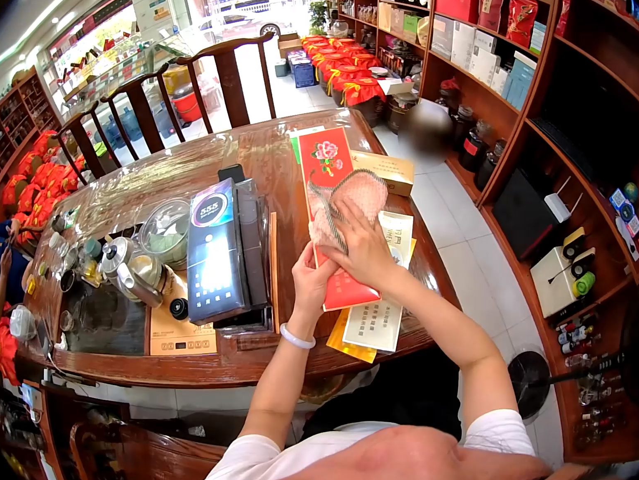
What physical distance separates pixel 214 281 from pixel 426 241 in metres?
0.465

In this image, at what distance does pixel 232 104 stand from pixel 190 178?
0.617 m

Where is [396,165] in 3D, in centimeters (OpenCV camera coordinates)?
(19.4, -19.0, 60.5)

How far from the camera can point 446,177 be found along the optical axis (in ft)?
5.007

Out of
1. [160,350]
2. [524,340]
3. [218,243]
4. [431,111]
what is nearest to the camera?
[218,243]

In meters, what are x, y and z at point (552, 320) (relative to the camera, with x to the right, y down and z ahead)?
(1.238, 0.434, 0.863)

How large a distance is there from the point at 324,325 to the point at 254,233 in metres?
0.216

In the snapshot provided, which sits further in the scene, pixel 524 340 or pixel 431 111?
pixel 431 111

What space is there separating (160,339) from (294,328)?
36.1 cm

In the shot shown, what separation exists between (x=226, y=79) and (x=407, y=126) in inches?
50.76

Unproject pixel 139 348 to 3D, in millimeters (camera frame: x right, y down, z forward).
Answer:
(-436, 259, 456)

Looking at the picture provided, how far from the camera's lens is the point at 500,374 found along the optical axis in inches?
9.70

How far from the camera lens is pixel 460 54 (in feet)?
3.391

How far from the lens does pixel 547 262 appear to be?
2.970ft

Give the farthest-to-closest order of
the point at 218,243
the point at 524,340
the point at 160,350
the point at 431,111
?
the point at 431,111 > the point at 524,340 > the point at 160,350 > the point at 218,243

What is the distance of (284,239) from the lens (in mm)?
566

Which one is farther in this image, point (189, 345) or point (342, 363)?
point (189, 345)

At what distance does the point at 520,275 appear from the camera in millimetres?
1057

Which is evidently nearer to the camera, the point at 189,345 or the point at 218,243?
the point at 218,243

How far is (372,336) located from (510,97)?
4.296 feet

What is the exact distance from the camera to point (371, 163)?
2.022 feet

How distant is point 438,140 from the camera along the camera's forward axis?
154.4cm

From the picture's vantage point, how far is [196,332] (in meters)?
0.489
